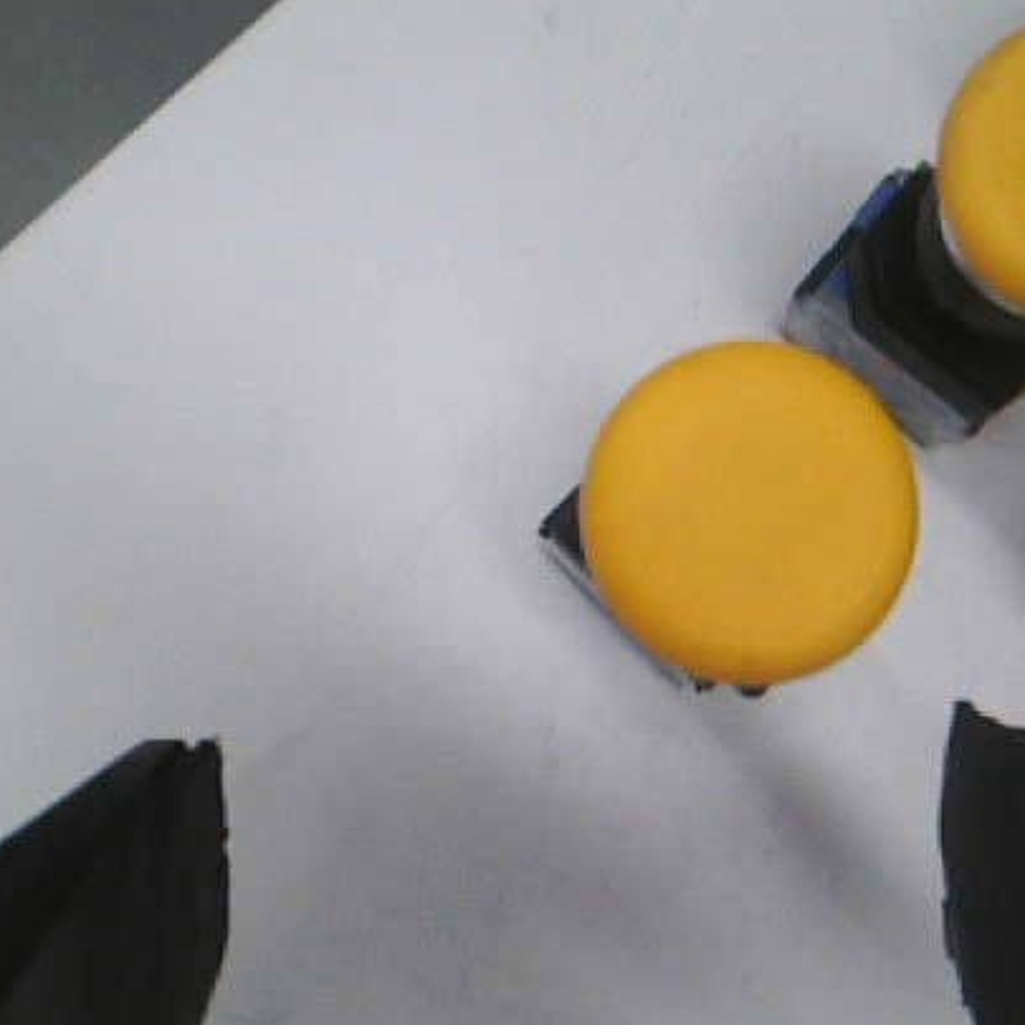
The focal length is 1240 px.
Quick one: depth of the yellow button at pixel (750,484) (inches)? 5.5 inches
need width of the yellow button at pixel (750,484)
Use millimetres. 38 millimetres
